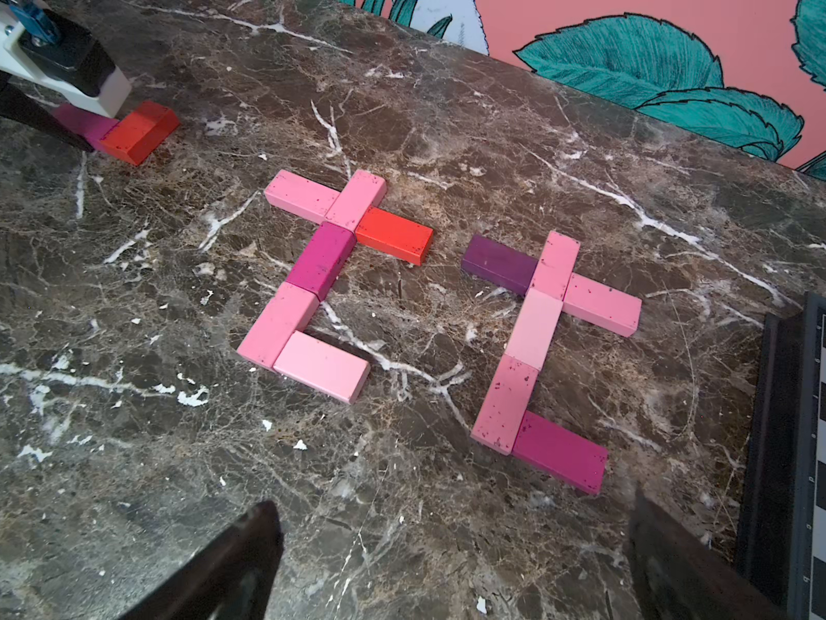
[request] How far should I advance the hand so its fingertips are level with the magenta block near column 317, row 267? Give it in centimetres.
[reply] 20.1 cm
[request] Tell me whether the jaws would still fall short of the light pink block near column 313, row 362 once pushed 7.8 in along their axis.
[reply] no
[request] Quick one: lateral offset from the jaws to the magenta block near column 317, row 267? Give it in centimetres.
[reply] 10.9 cm left
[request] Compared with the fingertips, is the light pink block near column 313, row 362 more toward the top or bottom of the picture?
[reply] top
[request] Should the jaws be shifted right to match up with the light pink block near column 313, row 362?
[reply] no
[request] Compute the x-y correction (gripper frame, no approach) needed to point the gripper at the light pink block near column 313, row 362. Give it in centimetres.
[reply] 10.1 cm left, then 4.9 cm down
